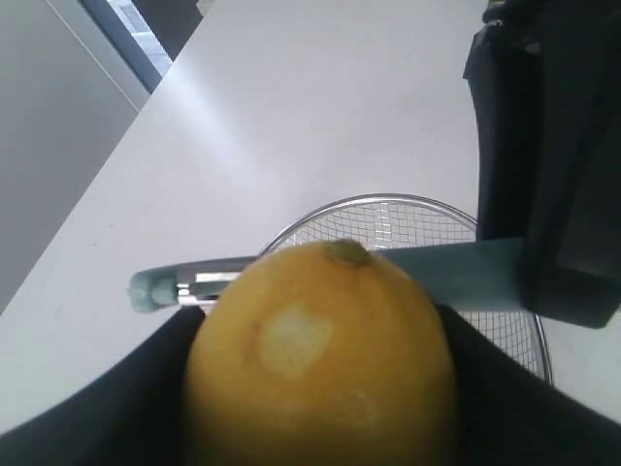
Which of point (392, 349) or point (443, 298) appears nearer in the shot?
point (392, 349)

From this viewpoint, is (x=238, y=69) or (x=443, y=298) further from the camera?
(x=238, y=69)

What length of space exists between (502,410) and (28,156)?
935 millimetres

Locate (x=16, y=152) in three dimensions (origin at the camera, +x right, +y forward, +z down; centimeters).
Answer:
(-49.9, 82.2, -10.0)

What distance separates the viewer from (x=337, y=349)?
0.076 meters

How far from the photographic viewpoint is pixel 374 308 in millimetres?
82

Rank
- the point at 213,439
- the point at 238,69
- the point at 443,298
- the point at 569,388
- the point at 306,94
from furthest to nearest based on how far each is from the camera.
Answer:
the point at 238,69 > the point at 306,94 > the point at 569,388 > the point at 443,298 > the point at 213,439

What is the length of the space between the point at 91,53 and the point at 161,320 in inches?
28.08

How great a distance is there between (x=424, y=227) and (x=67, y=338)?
339mm

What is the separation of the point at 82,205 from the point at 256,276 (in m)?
0.529

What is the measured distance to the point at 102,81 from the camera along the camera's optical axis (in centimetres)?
96.0

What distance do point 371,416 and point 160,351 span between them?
0.042m

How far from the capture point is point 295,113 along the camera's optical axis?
52.6 centimetres

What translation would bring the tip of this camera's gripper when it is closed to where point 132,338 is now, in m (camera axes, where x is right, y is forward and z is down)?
(-0.154, 0.296, 0.078)

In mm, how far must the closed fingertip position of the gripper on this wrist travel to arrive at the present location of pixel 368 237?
235

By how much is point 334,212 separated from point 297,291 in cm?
27.0

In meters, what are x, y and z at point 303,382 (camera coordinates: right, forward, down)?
(-0.001, 0.074, 0.026)

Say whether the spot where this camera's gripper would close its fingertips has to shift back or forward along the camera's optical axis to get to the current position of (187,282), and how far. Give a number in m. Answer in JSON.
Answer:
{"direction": "forward", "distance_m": 0.028}

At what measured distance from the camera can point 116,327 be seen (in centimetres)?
42.9

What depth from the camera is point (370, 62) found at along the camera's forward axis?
1.754 feet

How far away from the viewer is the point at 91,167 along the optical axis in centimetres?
95.9

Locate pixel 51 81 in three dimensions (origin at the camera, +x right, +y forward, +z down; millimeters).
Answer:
(-459, 863, -233)

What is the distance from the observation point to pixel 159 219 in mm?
495

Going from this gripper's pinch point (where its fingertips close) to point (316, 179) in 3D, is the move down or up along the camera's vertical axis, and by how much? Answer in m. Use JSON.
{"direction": "up", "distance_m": 0.063}

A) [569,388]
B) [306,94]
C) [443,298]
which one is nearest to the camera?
[443,298]

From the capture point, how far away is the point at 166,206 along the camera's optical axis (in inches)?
19.84

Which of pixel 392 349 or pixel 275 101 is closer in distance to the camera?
pixel 392 349
